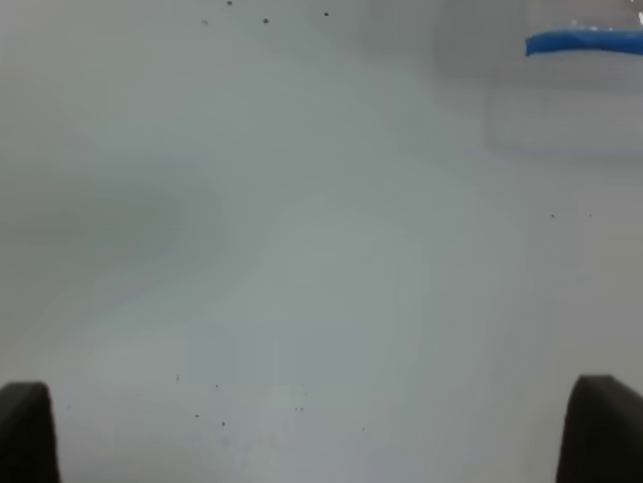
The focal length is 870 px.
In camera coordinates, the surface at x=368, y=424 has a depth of 34 centimeters.
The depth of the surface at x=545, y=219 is 40 centimeters.
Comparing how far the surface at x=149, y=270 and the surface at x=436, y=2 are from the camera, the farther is the surface at x=436, y=2.
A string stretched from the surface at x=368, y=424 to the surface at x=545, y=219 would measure 13 centimeters.
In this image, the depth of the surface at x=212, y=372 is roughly 35 centimeters.
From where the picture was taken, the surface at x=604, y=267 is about 39 centimeters away.
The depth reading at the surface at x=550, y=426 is 35 centimeters.
